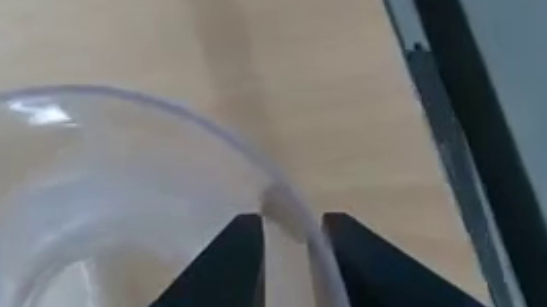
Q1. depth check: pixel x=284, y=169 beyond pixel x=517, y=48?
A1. no

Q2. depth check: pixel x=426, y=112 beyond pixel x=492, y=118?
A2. yes

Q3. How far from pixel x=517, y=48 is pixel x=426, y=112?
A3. about 1.135m

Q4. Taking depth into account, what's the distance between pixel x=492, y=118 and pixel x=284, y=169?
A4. about 0.051m

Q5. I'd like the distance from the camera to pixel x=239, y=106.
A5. about 0.172m

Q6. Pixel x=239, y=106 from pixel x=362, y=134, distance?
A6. about 0.033m

